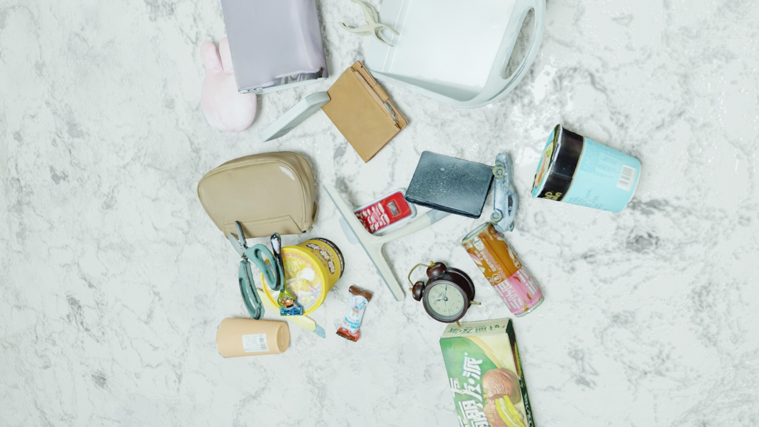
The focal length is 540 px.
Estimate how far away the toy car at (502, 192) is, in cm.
82.0
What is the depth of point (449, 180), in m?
0.824
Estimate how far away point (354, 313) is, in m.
0.965
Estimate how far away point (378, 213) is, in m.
0.911
